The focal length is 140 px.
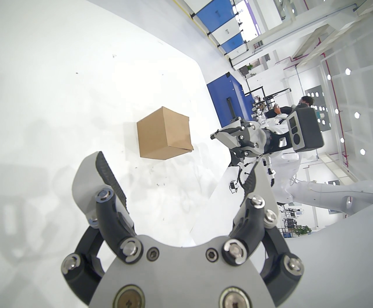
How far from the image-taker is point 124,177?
251 mm

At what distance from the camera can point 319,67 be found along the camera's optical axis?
16.937ft

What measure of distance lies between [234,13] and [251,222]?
566.7cm

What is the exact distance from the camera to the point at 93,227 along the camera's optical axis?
0.241 feet

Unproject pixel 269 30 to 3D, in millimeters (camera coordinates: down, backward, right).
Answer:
(-4452, -4509, 3051)

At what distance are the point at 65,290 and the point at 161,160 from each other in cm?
26.4

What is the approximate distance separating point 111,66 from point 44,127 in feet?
0.632

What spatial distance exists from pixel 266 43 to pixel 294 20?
100.3 cm

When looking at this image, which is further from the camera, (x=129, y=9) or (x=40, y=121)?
(x=129, y=9)

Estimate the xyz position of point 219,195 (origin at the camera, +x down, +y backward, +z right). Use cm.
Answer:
(65.7, -243.3, 66.3)

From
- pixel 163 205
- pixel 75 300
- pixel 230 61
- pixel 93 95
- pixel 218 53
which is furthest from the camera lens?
pixel 230 61

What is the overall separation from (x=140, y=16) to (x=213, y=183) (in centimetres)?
223.0

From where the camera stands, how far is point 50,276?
0.467ft

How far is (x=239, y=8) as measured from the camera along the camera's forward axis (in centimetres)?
407.6

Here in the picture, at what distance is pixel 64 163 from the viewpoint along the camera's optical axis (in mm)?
183

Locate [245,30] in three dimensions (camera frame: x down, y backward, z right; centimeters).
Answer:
(-446.8, -461.8, 226.9)

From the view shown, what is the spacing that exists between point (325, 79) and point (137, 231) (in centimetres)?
828.0

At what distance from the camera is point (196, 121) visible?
1.878 ft

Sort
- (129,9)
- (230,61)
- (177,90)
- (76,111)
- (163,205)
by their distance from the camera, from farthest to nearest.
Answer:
1. (230,61)
2. (129,9)
3. (177,90)
4. (163,205)
5. (76,111)

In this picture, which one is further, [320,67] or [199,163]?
[320,67]

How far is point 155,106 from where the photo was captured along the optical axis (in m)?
0.376

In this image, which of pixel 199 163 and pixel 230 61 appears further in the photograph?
pixel 230 61

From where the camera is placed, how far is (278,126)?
0.339 meters
